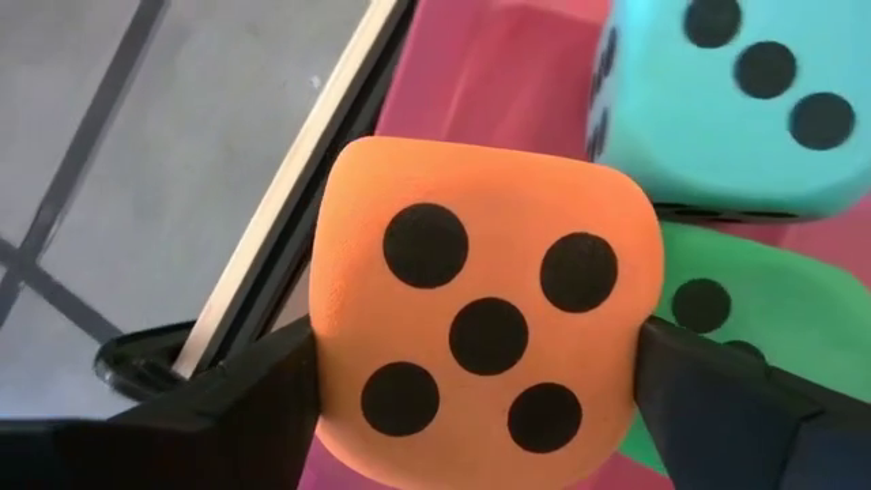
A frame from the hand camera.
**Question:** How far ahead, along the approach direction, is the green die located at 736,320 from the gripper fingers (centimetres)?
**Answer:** The forward distance from the fingertips along the gripper's pointing direction to the green die located at 736,320 is 1.9 centimetres.

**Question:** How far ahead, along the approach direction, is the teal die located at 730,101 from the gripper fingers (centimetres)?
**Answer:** The forward distance from the fingertips along the gripper's pointing direction to the teal die located at 730,101 is 4.2 centimetres.

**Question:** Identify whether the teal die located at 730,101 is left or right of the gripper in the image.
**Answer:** With the gripper as reference, the teal die located at 730,101 sits to the right.

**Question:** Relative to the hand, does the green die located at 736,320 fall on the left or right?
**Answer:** With the gripper as reference, the green die located at 736,320 sits to the right.

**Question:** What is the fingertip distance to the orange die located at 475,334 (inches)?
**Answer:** The gap between the jaw tips and the orange die located at 475,334 is about 0.6 inches.

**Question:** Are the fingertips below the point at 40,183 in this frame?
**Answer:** Yes.

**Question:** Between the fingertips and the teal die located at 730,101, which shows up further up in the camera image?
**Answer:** In the camera image, the teal die located at 730,101 appears further up.

